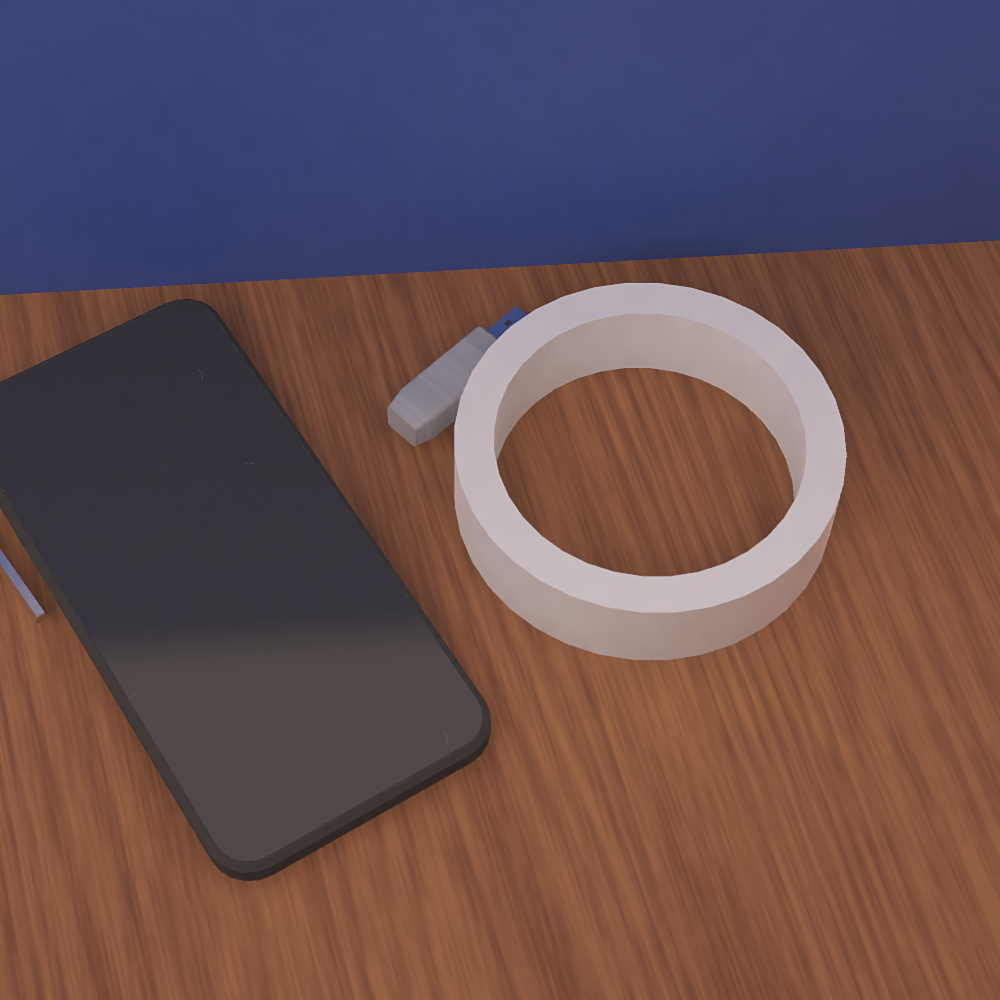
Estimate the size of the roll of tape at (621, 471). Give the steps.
Real span ≈ 9.4 cm
Opposite edges: (455, 471), (844, 471)
Apparent span = 844 − 455 = 389 px
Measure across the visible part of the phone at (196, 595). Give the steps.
Real span ≈ 7.3 cm
Opposite edges: (91, 658), (349, 504)
Apparent span = √((349 − 91)² + (658 − 504)²) = 300 px
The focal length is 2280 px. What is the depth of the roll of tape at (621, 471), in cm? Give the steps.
Distance from the camera = focal length × real span / apparent span = 2280 × 9.4 / 389 = 55.1 cm
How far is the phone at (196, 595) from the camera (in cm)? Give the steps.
Distance from the camera = focal length × real span / apparent span = 2280 × 7.3 / 300 = 55.5 cm
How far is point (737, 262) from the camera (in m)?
0.61
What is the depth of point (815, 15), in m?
0.54
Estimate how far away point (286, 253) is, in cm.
59.7
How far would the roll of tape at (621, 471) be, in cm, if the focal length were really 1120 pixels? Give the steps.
Distance from the camera = focal length × real span / apparent span = 1120 × 9.4 / 389 = 27.1 cm
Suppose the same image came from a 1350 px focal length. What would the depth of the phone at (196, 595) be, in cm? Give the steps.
Distance from the camera = focal length × real span / apparent span = 1350 × 7.3 / 300 = 32.9 cm
